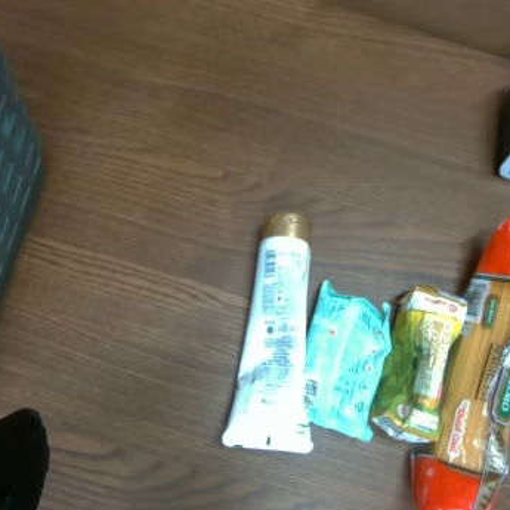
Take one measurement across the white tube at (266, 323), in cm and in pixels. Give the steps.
Real size ≈ 20.2 cm
Opposite edges: (266, 221), (266, 448)
Size in the image = 448 − 221 = 227 px
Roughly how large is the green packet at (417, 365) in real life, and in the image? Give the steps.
Real size ≈ 13.8 cm
Opposite edges: (401, 440), (435, 289)
Size in the image = √((435 − 401)² + (440 − 289)²) = 155 px
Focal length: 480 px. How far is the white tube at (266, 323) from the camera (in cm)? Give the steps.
Distance = focal length × real size ÷ size in the image = 480 × 20.2 ÷ 227 = 42.7 cm
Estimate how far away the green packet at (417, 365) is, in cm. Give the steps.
Distance = focal length × real size ÷ size in the image = 480 × 13.8 ÷ 155 = 42.7 cm
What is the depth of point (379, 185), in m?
0.521
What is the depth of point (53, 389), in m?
0.428
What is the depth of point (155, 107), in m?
0.516
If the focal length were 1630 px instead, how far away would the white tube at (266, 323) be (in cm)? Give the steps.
Distance = focal length × real size ÷ size in the image = 1630 × 20.2 ÷ 227 = 145.0 cm
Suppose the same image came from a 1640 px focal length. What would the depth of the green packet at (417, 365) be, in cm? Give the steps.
Distance = focal length × real size ÷ size in the image = 1640 × 13.8 ÷ 155 = 146.0 cm
